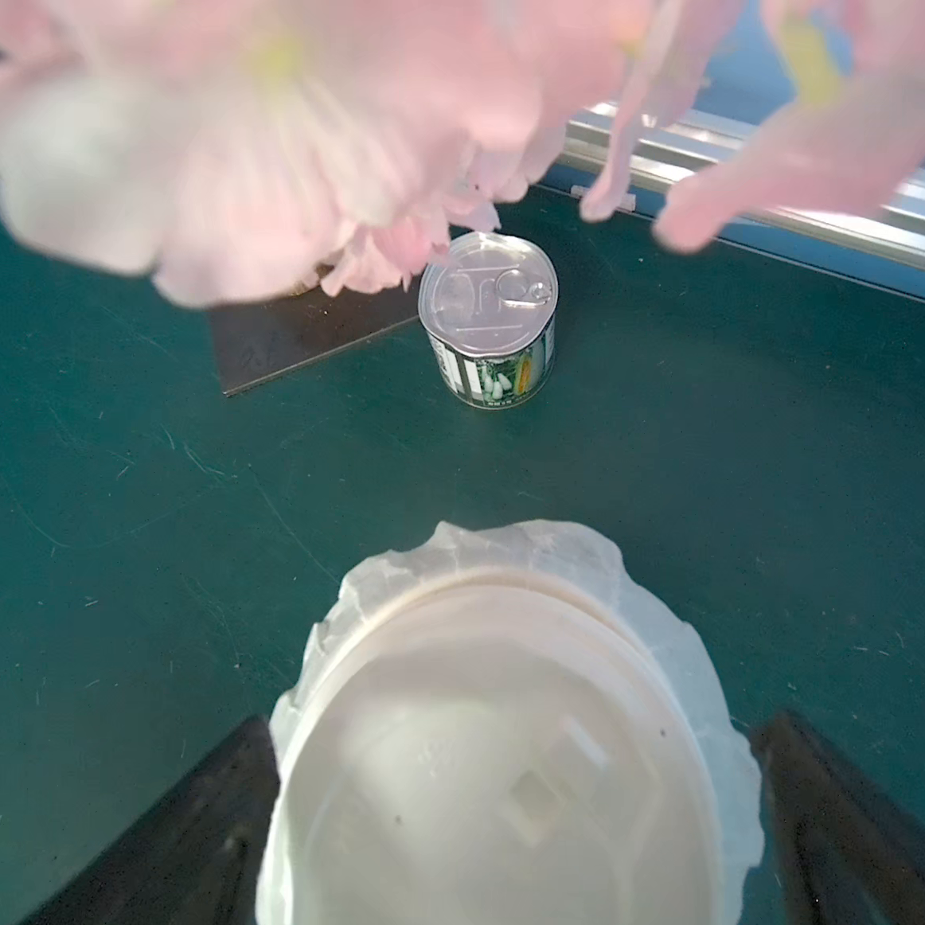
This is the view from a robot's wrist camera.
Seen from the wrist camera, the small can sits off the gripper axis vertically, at 3 centimetres up.
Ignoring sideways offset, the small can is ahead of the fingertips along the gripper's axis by 24 centimetres.
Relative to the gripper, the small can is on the left.
